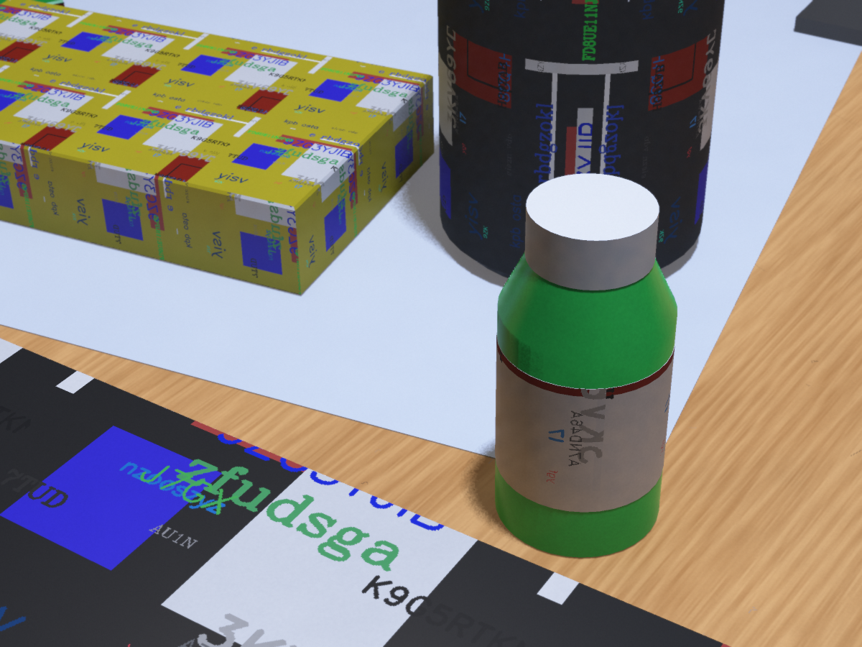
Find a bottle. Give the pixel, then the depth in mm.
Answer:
(584,369), 347 mm

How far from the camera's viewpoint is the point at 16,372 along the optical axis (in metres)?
0.359

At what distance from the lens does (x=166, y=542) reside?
0.310 meters

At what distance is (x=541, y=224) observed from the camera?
1.117ft

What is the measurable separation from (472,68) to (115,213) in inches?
5.07

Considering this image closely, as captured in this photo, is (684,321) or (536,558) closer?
(536,558)

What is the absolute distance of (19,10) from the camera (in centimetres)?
58.5

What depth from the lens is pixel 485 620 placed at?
291 mm

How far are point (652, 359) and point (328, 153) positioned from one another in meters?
0.171

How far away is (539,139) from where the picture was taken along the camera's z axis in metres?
0.444

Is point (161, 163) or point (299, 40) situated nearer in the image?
point (161, 163)

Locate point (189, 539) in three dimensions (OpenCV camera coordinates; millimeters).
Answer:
(-49, 44, 311)

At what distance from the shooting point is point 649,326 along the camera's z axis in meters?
0.348

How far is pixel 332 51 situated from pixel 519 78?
0.672 feet

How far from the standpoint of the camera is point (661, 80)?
0.437 meters

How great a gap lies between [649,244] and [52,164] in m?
0.230

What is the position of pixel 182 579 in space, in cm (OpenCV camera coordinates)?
(-4.9, 5.0, 30.1)

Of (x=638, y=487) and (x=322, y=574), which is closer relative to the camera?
(x=322, y=574)
